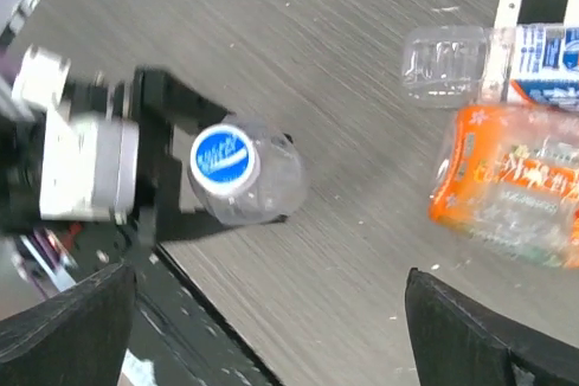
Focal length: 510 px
Operator: To slide the bottle cap at column 224, row 150 toward the orange-label bottle at column 538, row 182, which way should I push it, right or left, from the camera's view?
Robot: Right.
Operator: Suppose someone exchanges the positions of the orange-label bottle at column 538, row 182 and the bottle cap at column 224, row 150; where would the bottle cap at column 224, row 150 sit relative to the orange-label bottle at column 538, row 182 in the photo, left or right?
Robot: Right.
Operator: If the only one of the orange-label bottle at column 538, row 182 and the bottle cap at column 224, row 150 left unmoved is the one nearest the lens, is the bottle cap at column 224, row 150 left unmoved?
Robot: Yes.
